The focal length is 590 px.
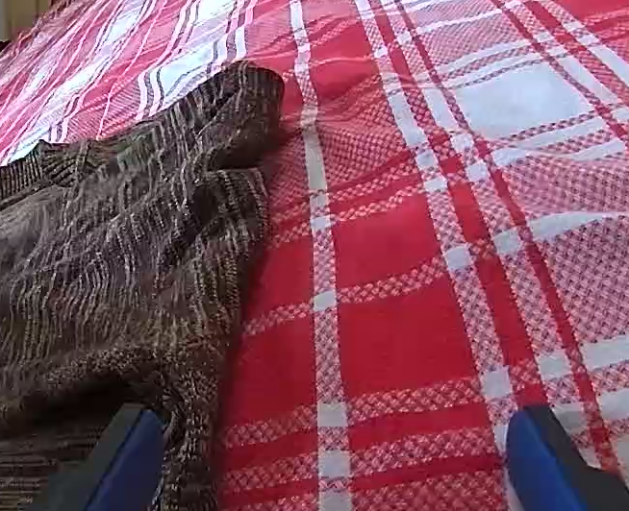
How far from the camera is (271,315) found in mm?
160

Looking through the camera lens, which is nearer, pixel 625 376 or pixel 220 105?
pixel 625 376

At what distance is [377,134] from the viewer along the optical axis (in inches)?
8.10

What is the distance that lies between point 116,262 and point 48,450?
0.075 metres

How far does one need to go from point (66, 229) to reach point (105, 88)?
0.233 m

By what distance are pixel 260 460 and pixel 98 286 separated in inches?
4.35

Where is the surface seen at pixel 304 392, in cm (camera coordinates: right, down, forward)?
(-0.2, 3.2, 13.5)

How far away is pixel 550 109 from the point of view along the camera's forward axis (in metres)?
0.174

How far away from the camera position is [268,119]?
232mm

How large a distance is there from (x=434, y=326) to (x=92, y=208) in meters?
0.183

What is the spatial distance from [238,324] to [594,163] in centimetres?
10.6

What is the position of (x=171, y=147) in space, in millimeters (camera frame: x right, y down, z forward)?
(-62, -47, 246)

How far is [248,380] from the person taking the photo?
0.476 feet

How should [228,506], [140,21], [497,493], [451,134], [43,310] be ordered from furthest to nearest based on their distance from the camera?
[140,21], [43,310], [451,134], [228,506], [497,493]

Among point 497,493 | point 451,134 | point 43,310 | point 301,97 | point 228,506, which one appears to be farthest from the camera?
point 301,97

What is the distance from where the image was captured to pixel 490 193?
0.513 feet

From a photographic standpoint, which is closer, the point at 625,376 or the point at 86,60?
the point at 625,376

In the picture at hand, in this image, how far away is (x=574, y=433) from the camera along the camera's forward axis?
97 mm

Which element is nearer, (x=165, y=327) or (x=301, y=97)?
(x=165, y=327)

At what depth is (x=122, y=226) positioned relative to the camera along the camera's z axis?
226 mm

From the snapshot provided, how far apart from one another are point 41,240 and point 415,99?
18.6 cm

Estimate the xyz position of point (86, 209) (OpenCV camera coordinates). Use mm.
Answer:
(-107, -21, 260)

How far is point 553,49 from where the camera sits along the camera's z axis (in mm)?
200
